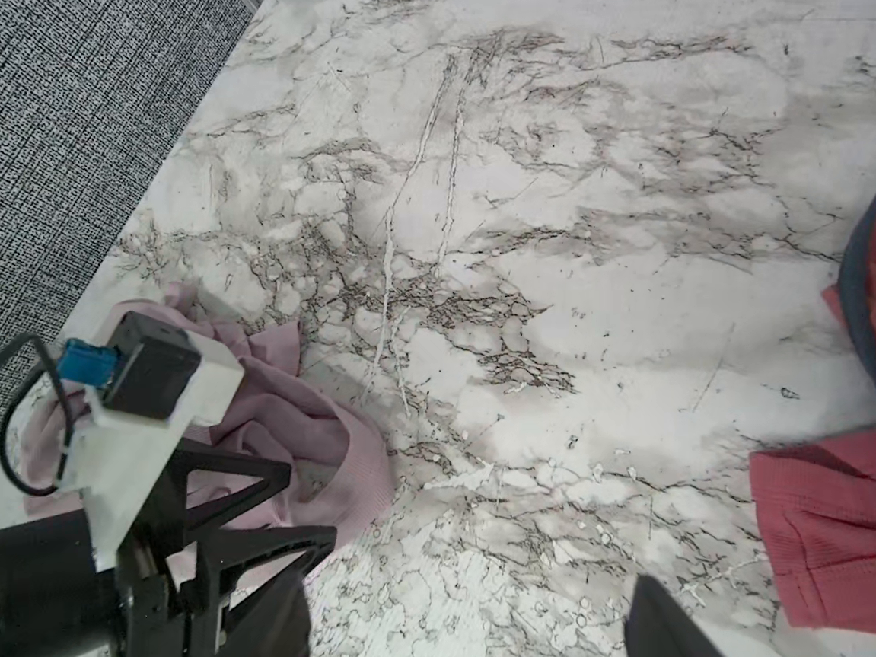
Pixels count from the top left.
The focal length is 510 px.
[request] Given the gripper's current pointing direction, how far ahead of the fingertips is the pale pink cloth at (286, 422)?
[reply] Approx. 23.3 centimetres.
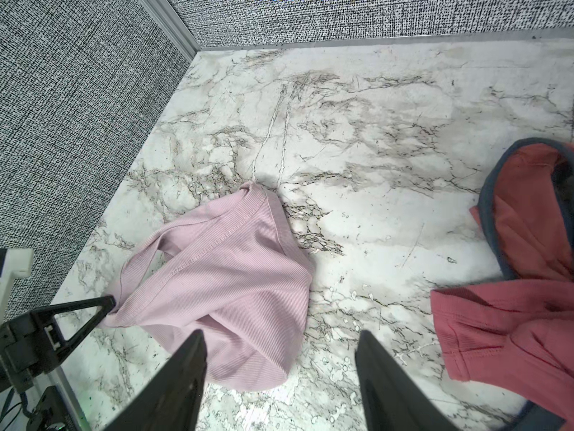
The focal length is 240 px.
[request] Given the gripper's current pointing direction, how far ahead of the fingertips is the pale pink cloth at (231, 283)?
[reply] Approx. 16.1 centimetres.
